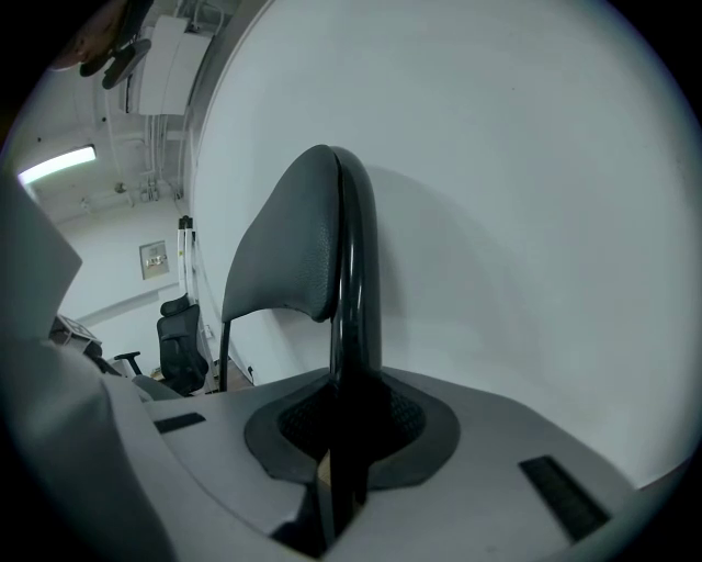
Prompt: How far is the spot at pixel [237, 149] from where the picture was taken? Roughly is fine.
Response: about 36 centimetres

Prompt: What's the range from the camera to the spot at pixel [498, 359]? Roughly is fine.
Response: about 15 centimetres

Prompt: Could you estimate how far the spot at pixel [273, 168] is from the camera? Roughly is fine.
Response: about 28 centimetres

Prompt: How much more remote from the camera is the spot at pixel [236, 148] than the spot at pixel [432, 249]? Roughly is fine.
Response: about 20 centimetres

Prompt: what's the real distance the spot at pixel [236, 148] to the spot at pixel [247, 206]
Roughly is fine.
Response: about 22 centimetres

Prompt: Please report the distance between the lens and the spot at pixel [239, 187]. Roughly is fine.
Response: about 39 centimetres

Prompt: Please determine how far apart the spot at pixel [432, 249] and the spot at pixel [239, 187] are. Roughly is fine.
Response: about 53 centimetres

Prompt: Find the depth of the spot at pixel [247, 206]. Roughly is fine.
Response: about 38 centimetres

